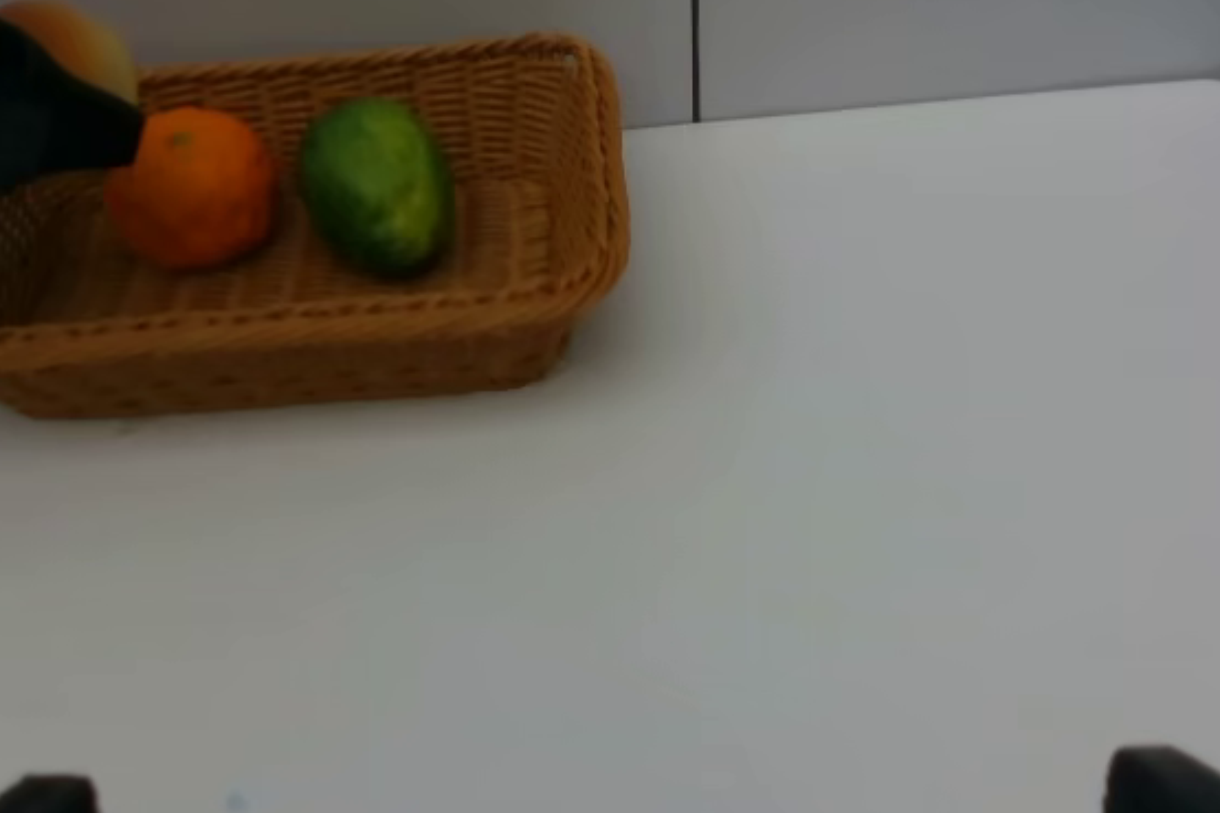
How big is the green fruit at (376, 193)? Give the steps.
Actual size ≈ 7.6 cm
Edge pixels: (376, 99), (376, 273)
Size in pixels = 273 - 99 = 174 px
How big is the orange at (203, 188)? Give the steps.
Actual size ≈ 7.3 cm
Edge pixels: (106, 188), (275, 188)
Size in pixels = 275 - 106 = 169 px
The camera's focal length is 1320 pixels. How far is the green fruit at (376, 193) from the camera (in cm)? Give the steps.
Distance = focal length · actual size / size in pixels = 1320 · 7.6 / 174 = 57.7 cm
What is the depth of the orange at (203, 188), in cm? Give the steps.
Distance = focal length · actual size / size in pixels = 1320 · 7.3 / 169 = 57.0 cm
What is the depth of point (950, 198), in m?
0.602
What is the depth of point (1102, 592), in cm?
44.4
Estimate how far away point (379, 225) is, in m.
0.556
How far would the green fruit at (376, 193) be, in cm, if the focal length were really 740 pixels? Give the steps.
Distance = focal length · actual size / size in pixels = 740 · 7.6 / 174 = 32.3 cm
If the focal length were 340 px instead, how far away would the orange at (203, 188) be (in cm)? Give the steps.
Distance = focal length · actual size / size in pixels = 340 · 7.3 / 169 = 14.7 cm
